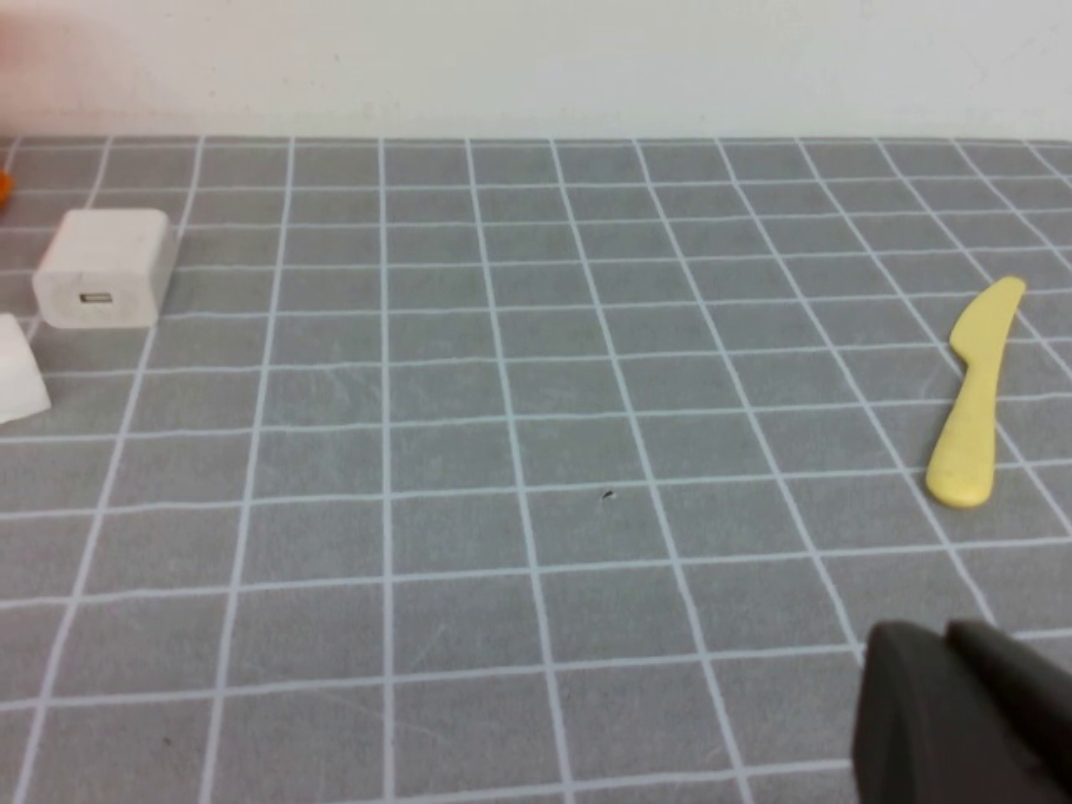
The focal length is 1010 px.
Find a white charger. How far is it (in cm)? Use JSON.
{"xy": [103, 277], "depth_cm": 42.5}
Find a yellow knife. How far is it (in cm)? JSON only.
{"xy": [962, 461], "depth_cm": 40.4}
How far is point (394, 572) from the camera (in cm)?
34.6
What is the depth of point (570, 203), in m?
0.554
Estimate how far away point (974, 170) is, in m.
0.614
